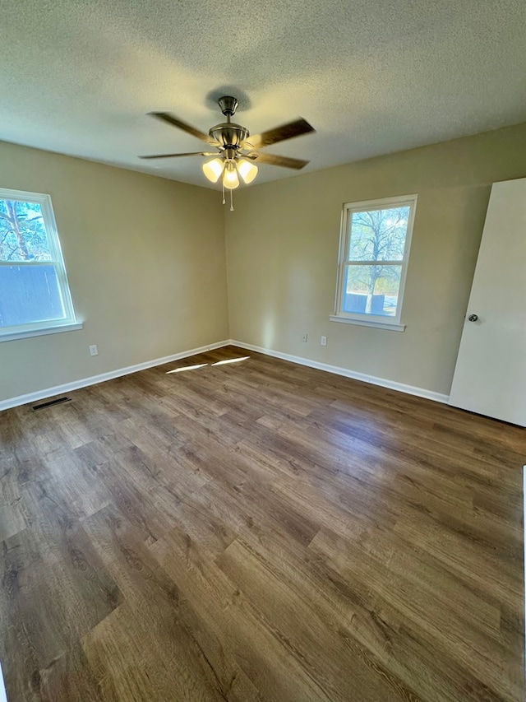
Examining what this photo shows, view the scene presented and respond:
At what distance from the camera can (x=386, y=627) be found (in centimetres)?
113

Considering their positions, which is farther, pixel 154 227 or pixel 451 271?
pixel 154 227

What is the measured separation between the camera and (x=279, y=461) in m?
2.08

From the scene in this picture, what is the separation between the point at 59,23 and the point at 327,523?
283 cm

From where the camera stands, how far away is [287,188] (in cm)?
363

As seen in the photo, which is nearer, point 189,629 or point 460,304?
point 189,629

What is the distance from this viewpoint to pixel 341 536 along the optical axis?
4.94 ft

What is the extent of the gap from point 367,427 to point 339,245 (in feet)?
7.00

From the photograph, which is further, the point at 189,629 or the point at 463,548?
the point at 463,548

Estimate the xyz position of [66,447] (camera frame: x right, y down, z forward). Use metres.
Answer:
(-1.59, 0.78, 2.24)

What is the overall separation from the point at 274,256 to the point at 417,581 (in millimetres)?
3662

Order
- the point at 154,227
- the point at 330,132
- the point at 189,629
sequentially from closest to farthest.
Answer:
1. the point at 189,629
2. the point at 330,132
3. the point at 154,227

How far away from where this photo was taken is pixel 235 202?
13.9ft

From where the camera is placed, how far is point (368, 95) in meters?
1.82

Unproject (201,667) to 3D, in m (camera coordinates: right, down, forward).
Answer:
(-0.22, 1.16, 1.01)

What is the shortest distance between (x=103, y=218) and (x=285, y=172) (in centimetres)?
222

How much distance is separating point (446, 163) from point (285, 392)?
105 inches

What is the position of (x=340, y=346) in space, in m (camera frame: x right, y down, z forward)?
(1.01, -0.06, 3.61)

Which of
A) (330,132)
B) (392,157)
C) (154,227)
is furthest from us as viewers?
(154,227)

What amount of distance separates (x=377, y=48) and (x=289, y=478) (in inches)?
99.3

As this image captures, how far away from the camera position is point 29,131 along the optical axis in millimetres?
2299

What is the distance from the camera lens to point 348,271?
3398mm

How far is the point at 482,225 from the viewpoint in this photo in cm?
244
